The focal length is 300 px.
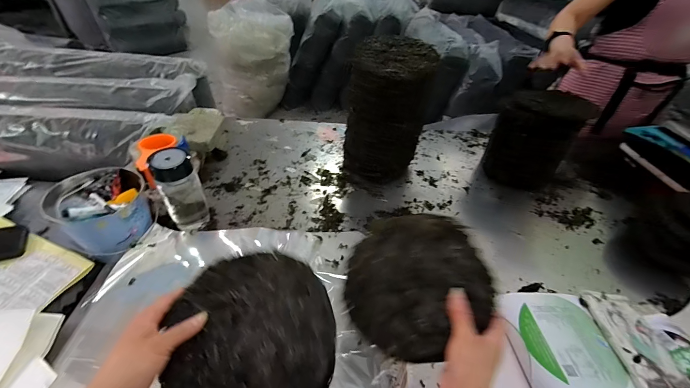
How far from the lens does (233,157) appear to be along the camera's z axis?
34.56 inches

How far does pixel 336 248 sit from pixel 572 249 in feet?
1.800

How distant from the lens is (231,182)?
0.797 m

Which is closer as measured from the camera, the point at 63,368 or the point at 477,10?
the point at 63,368

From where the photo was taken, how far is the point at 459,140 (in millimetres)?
1027

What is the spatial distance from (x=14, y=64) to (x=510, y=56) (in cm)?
204.0

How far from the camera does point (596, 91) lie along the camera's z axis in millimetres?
987

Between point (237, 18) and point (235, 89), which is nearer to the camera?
point (237, 18)

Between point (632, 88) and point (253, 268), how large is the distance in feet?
3.923

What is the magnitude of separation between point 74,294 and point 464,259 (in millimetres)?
679

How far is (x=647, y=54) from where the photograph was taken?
0.867 metres

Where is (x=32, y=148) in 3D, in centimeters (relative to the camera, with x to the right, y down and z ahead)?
(-78.4, -11.4, 75.8)

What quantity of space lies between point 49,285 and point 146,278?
0.507ft

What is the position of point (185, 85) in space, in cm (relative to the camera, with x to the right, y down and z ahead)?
(-47.7, -32.4, 90.0)

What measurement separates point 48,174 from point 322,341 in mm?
816

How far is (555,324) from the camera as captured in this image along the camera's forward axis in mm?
528

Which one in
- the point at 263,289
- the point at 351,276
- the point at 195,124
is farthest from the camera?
the point at 195,124

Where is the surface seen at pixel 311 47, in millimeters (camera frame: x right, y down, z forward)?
(-249, -1086, 2240)

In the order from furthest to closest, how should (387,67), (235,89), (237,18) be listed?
1. (235,89)
2. (237,18)
3. (387,67)

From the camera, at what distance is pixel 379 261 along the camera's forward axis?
1.460 feet

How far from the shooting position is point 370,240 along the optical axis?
1.524 feet

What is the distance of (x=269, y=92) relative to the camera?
223.3cm

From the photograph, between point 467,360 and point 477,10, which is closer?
point 467,360
